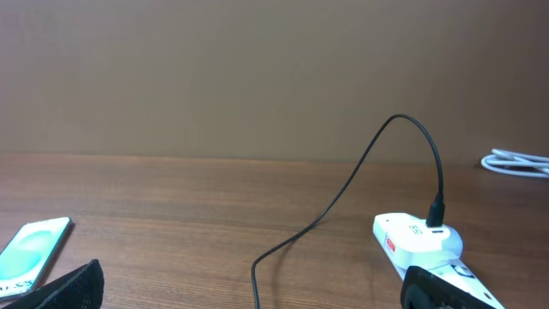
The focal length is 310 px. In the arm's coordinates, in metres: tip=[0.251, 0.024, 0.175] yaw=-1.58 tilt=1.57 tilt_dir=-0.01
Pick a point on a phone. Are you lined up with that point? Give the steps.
Phone: at (11, 276)
Where the gripper would land if lowered straight down: below the picture
Gap right in the picture ≈ -0.284 m
Gap up in the picture ≈ 0.194 m
Picture right, in the arm's axes = (cos(yaw), sin(yaw)) = (cos(-1.58), sin(-1.58)) = (-0.009, -1.000)
Picture up, in the arm's axes = (-sin(yaw), cos(yaw)) = (1.000, -0.009)
Move = gap right * picture right + gap up * picture up = -0.284 * (-0.009, -1.000) + 0.194 * (1.000, -0.009) = (0.197, 0.282) m
New position = tip + move = (0.251, 0.024) + (0.197, 0.282) = (0.448, 0.306) m
Length of the move = sqrt(0.197^2 + 0.282^2) = 0.344 m
Lined up (within 0.02 m)? 0.344 >= 0.02, so no
